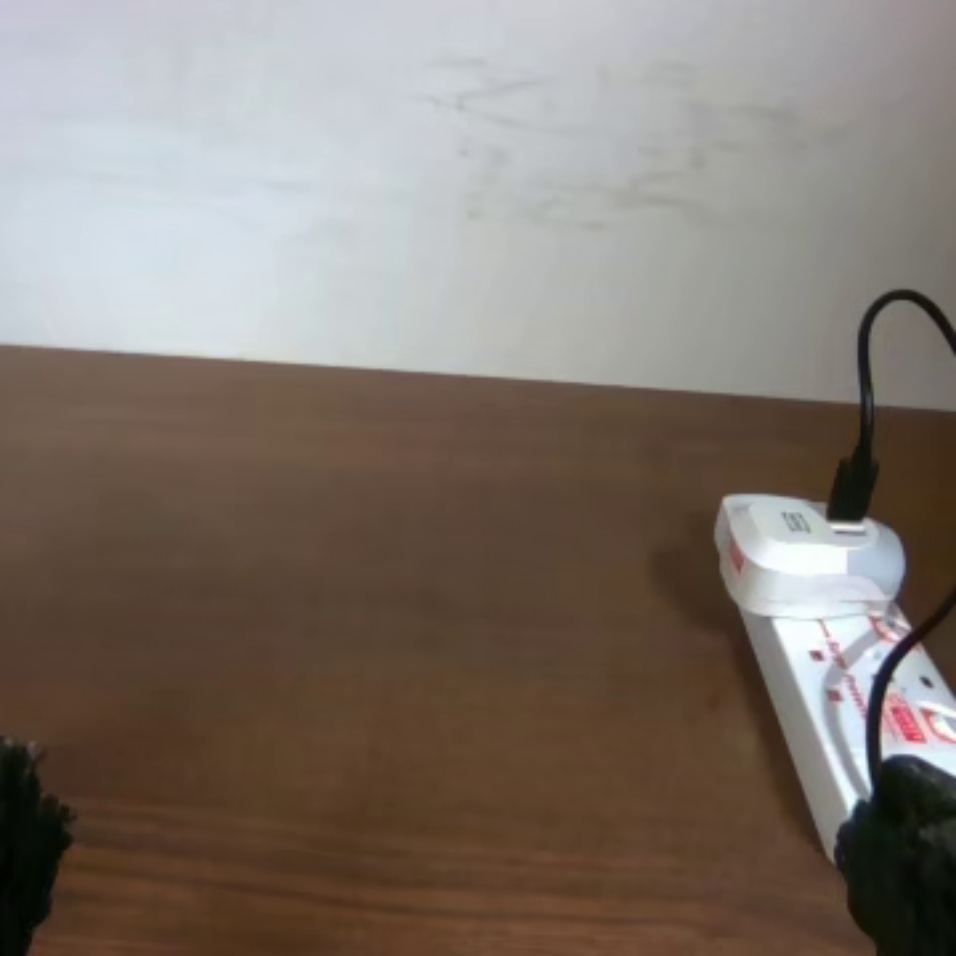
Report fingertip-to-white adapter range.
About 11.6 inches from the white adapter.
